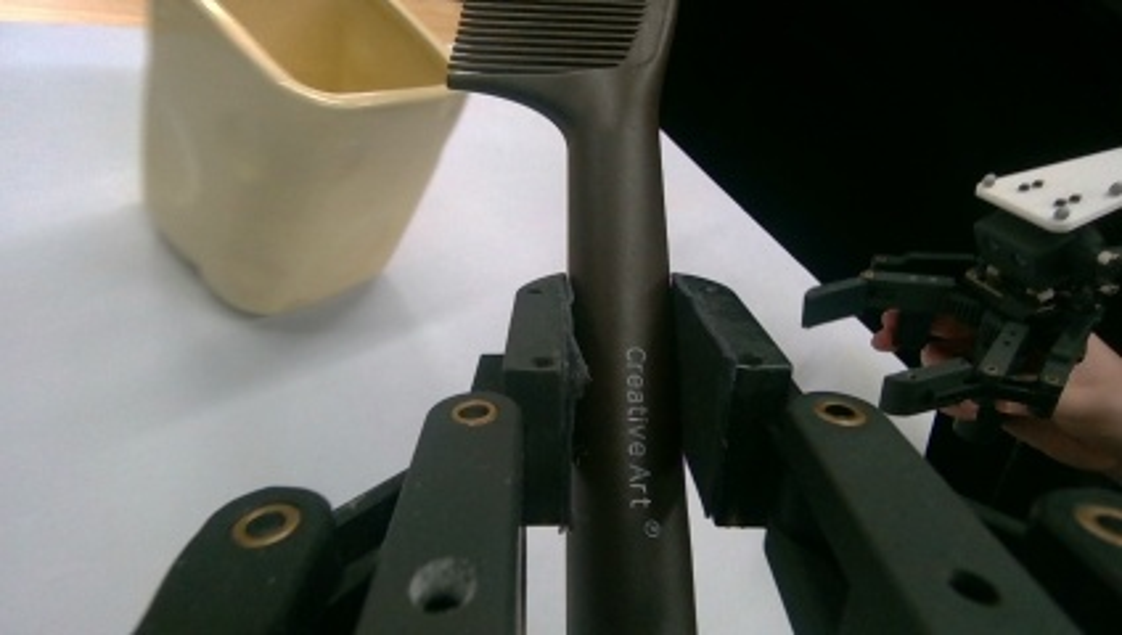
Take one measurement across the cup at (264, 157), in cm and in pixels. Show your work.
Real size ≈ 11.0 cm
Edges: (144, 157), (440, 157)
Size in the image = 440 - 144 = 296 px
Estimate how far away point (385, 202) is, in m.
0.219
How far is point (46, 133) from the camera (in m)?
0.241
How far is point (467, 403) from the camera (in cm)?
7.2
